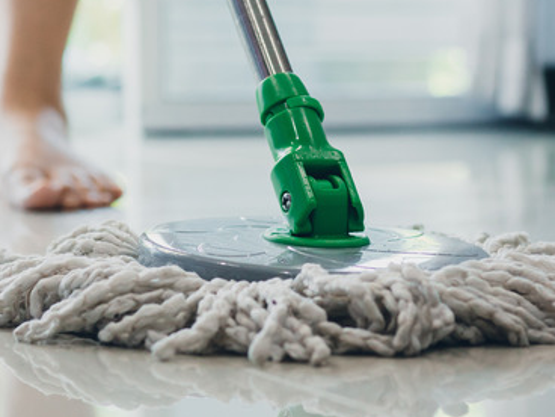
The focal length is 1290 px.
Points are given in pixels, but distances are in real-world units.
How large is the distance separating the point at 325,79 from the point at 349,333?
215cm

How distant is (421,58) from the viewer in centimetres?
286

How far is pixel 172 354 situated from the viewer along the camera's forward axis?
607 millimetres

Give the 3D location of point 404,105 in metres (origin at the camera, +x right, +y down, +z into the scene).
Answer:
(0.27, -0.22, 2.75)

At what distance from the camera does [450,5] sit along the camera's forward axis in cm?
288

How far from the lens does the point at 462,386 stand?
56cm

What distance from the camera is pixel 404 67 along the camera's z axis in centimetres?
285

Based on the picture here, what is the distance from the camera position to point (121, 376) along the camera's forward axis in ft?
1.90

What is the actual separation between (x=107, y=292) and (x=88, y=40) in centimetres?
244

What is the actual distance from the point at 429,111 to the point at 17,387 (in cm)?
227

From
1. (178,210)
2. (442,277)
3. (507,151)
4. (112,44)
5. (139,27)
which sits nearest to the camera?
(442,277)

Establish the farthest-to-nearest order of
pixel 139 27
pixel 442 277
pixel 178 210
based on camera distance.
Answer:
pixel 139 27, pixel 178 210, pixel 442 277

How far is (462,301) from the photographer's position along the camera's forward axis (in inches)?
24.7

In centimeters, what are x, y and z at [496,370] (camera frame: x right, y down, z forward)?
(10, 7, 59)

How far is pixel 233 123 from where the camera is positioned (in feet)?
8.36

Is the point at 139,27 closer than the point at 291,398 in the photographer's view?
No

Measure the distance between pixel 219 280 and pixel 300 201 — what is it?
9cm

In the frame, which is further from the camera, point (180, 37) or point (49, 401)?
point (180, 37)

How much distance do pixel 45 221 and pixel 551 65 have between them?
173cm

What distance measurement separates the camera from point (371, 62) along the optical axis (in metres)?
2.79

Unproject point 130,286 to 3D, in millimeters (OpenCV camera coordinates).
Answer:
(-73, 38, 642)

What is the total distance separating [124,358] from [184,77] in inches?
78.4

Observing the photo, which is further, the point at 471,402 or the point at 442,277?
the point at 442,277
